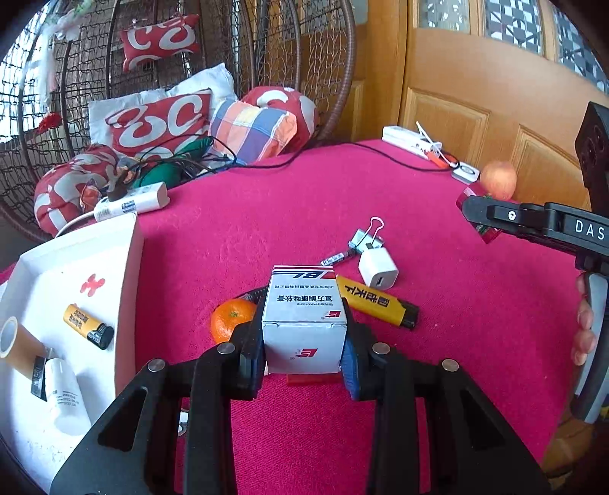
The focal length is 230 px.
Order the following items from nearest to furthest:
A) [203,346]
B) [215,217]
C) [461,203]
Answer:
[461,203], [203,346], [215,217]

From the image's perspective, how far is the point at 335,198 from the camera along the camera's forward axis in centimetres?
32.1

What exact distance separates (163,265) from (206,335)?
104 mm

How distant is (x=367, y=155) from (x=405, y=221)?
0.756 feet

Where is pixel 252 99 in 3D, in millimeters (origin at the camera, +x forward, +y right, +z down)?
(480, -119, -365)

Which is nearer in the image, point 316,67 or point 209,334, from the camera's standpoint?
point 209,334

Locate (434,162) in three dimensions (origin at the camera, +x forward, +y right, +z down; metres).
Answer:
(0.452, 0.308, -0.198)

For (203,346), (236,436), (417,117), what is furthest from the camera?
(417,117)

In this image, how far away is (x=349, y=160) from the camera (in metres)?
0.425

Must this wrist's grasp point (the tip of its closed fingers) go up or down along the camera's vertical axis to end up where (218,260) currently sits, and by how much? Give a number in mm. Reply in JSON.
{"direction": "up", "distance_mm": 23}

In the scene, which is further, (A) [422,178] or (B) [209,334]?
(A) [422,178]

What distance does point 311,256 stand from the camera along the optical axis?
0.237 m

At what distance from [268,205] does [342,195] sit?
0.105 metres

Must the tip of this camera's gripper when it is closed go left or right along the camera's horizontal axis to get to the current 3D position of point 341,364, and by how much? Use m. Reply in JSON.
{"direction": "right", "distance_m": 0.018}

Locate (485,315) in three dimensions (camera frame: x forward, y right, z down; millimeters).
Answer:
(173, 183, 67)

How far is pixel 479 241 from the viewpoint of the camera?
255 mm

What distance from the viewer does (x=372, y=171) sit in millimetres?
395

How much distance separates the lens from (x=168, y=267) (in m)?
0.219

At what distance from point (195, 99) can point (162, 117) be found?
0.432 feet

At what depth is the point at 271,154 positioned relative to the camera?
17.16 inches

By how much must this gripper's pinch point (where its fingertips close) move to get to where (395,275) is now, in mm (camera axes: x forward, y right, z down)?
(62, 82, -11)

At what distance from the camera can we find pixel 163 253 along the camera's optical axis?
23.6cm

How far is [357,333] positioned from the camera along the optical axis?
0.089m

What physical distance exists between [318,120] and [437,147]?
0.925ft

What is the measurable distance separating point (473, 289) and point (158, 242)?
366mm

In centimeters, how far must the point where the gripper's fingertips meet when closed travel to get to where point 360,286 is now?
7.8

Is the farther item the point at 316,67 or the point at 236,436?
the point at 316,67
